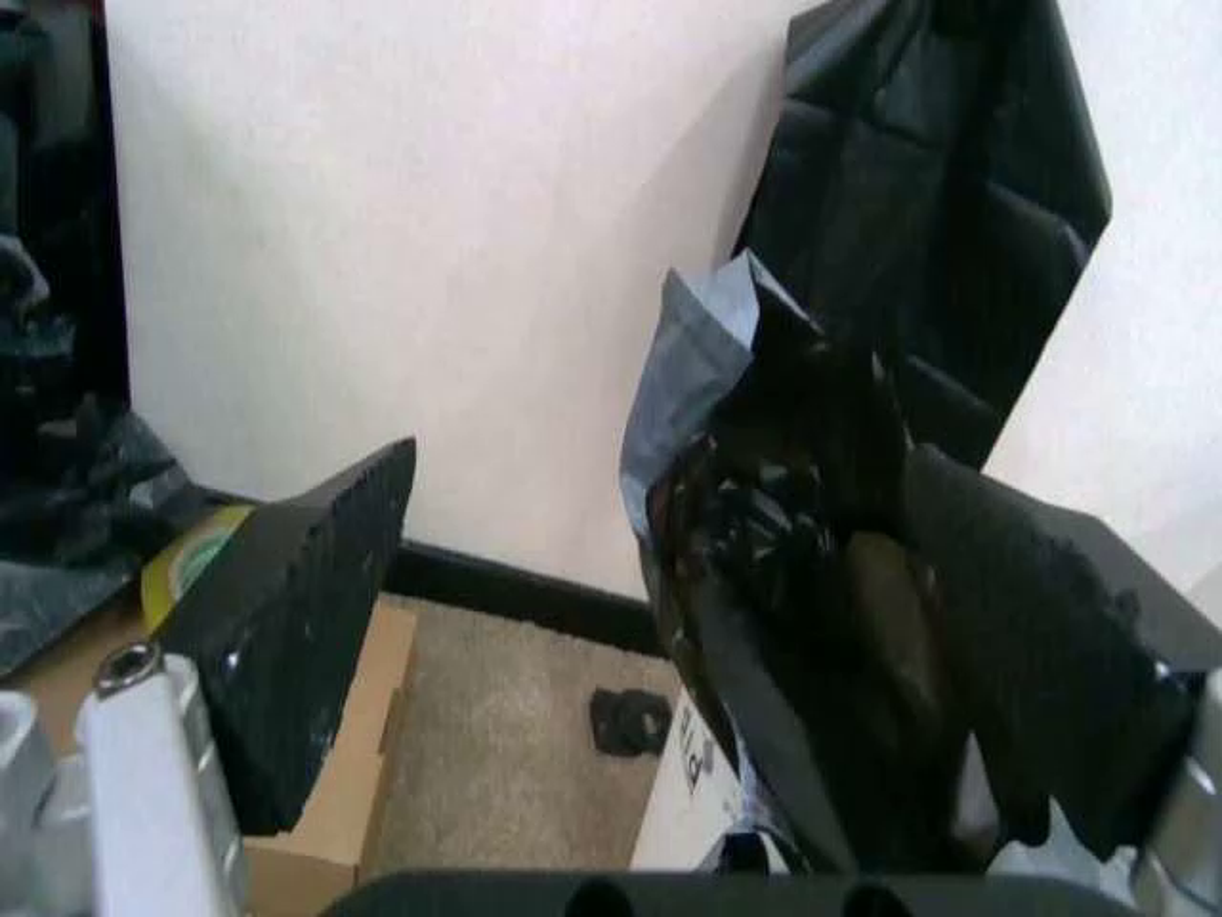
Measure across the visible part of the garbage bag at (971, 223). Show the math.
Physical span: about 25.0 cm
Edges: (763, 174), (1090, 251)
Apparent span = sqrt((1090 - 763)^2 + (251 - 174)^2) = 336 px
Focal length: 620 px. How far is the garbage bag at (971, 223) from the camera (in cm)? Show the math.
Depth = focal length * physical span / apparent span = 620 * 25.0 / 336 = 46.1 cm
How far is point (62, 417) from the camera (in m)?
0.50
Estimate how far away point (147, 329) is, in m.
0.51
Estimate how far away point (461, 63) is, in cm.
45.2
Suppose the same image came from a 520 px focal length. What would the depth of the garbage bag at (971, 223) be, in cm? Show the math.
Depth = focal length * physical span / apparent span = 520 * 25.0 / 336 = 38.7 cm
